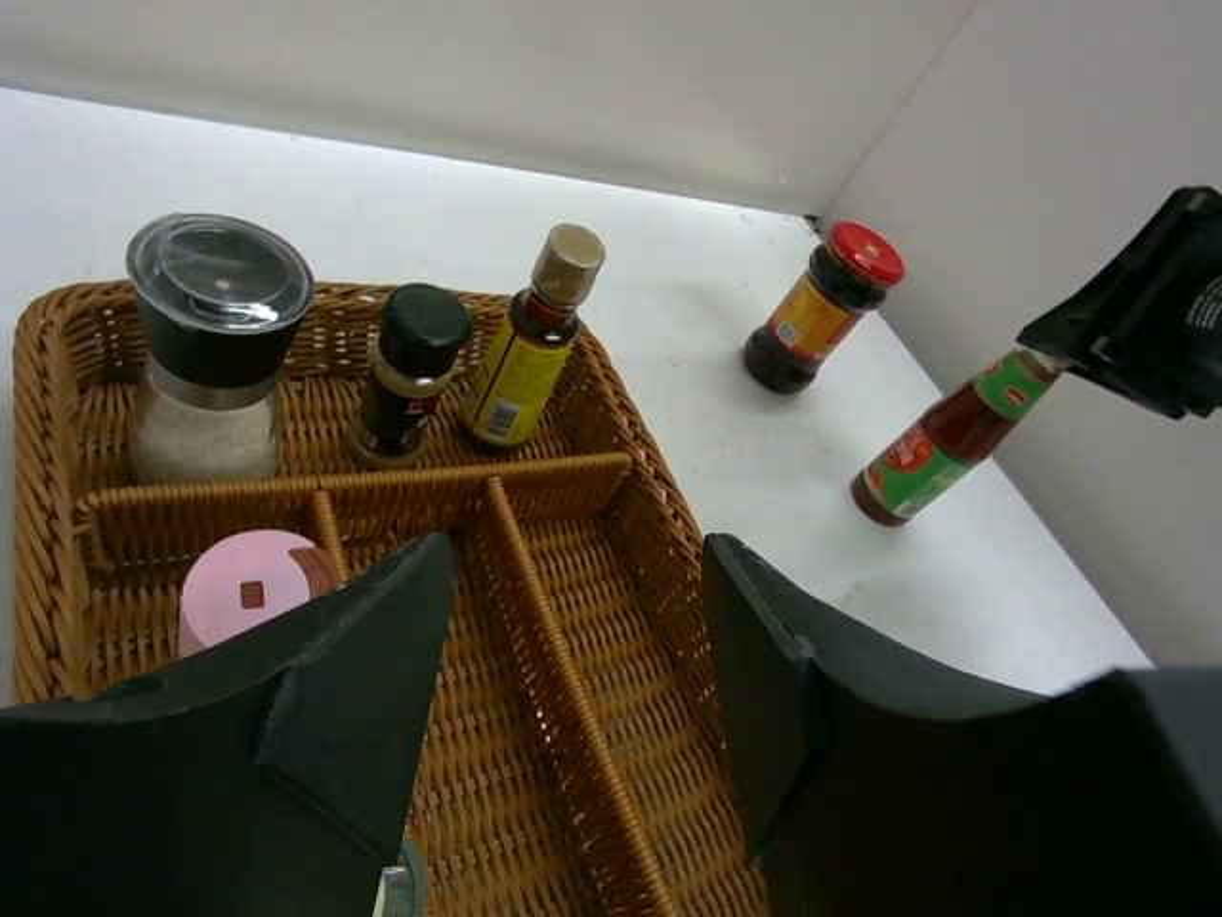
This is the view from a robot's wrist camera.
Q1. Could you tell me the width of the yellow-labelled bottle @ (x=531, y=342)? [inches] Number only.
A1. 1.4

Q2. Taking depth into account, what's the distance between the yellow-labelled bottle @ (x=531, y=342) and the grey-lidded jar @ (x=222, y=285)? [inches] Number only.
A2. 5.7

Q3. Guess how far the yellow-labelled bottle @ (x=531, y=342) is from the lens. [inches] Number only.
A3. 14.5

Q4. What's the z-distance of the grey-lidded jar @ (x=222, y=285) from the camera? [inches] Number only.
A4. 10.5

